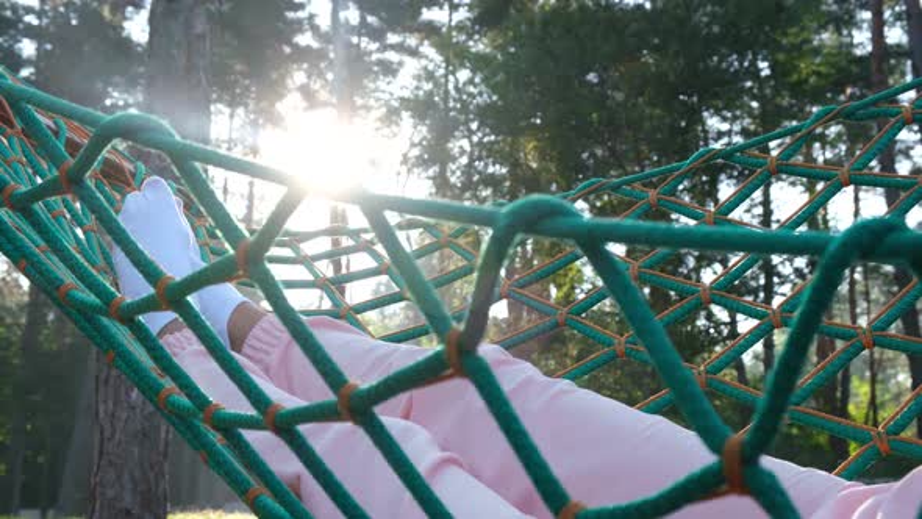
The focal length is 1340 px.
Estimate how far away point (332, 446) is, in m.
0.894
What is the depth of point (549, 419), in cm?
90.9
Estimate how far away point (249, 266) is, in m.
0.825
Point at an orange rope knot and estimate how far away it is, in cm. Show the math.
Pixel: (733, 465)
Endpoints: (732, 436), (735, 493)
Size in the image = √((735 − 732)² + (493 − 436)²) = 57 px
True size ≈ 3.2 cm
Distance = focal length × true size ÷ size in the image = 1340 × 3.2 ÷ 57 = 75.2 cm
